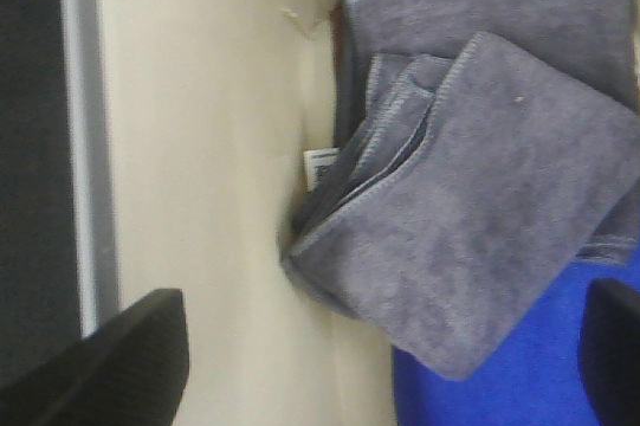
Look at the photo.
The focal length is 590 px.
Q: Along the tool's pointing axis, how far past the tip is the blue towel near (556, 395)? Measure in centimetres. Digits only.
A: 15.4
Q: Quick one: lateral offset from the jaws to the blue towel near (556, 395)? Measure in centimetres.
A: right 9.9
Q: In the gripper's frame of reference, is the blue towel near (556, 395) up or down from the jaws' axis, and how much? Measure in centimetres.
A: down 15.4
